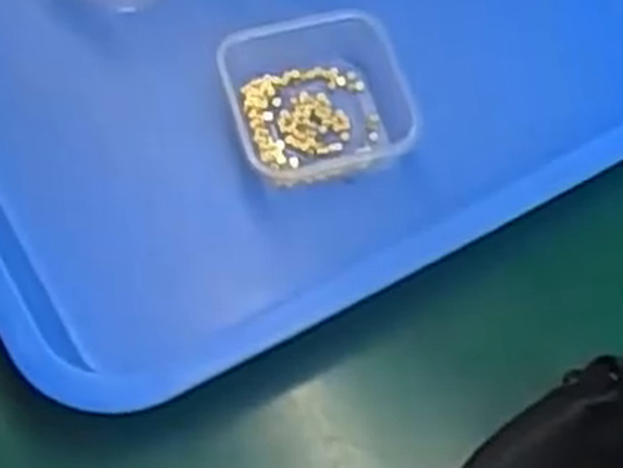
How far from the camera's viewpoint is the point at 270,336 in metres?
0.428

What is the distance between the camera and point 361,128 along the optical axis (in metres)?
0.505

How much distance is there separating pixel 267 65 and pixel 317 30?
0.030 metres

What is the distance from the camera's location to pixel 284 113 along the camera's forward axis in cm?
50.6

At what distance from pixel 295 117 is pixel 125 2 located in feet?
0.372

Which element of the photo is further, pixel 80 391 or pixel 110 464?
pixel 110 464

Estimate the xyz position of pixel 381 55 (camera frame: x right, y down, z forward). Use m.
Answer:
(0.033, -0.085, 0.511)

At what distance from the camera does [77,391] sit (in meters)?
0.412

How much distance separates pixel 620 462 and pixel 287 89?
8.78 inches

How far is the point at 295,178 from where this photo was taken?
0.477 m

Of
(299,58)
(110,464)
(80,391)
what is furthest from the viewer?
(299,58)

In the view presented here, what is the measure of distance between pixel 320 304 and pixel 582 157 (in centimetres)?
13.5

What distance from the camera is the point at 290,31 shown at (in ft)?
1.644

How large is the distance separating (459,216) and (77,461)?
18.8 centimetres

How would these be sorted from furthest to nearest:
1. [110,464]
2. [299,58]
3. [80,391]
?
[299,58] → [110,464] → [80,391]

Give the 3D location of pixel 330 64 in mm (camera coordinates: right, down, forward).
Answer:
(9, -81, 517)

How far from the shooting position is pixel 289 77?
1.695 feet

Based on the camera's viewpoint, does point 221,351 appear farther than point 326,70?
No

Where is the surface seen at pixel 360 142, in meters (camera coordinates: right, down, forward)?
(0.023, -0.042, 0.504)

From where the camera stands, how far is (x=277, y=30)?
49.8 centimetres

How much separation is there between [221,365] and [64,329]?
7.0 centimetres

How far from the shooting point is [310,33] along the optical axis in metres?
0.503
